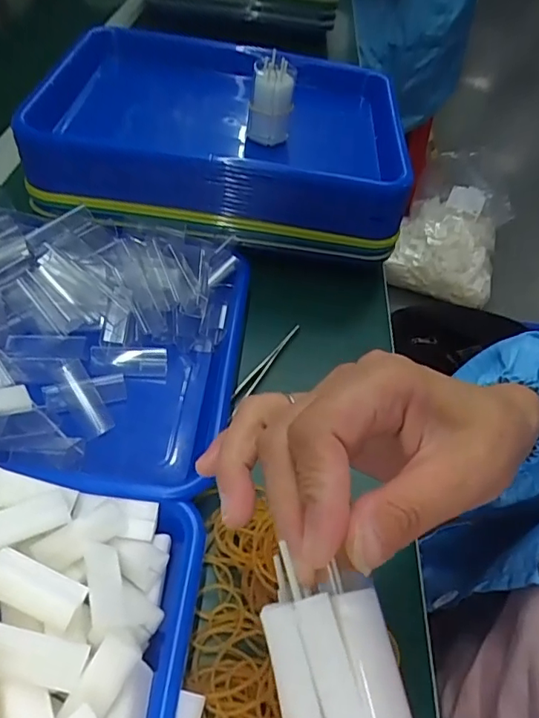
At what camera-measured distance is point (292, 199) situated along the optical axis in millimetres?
445

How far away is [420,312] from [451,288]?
752 mm

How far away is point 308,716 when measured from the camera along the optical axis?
0.153 m

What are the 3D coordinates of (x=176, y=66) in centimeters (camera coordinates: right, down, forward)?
(-10.5, -33.1, 59.5)

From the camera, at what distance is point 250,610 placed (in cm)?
28.8

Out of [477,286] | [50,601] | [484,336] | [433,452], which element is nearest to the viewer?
[433,452]

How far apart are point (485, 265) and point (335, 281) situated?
3.803 ft

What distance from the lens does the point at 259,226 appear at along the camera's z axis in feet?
1.504

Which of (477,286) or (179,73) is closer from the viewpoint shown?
(179,73)

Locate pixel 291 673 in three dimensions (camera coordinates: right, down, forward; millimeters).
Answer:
(7, 95, 159)

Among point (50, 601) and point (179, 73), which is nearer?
point (50, 601)

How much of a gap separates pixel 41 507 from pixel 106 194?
282 millimetres

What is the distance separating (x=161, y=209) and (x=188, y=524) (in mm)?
274

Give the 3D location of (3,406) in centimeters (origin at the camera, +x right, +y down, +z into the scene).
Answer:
(-16.3, 2.9, 32.3)

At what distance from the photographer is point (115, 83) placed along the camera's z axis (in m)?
0.598

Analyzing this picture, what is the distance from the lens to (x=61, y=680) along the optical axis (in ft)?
0.743

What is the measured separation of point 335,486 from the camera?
165 mm

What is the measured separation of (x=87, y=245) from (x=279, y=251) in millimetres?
164

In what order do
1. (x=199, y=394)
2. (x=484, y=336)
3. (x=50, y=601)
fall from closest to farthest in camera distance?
(x=50, y=601) → (x=199, y=394) → (x=484, y=336)

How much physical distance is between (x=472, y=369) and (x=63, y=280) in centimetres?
30.0

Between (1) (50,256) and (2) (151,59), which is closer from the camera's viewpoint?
(1) (50,256)

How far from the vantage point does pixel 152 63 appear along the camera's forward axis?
1.944 feet

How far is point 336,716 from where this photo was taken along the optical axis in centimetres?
15.1
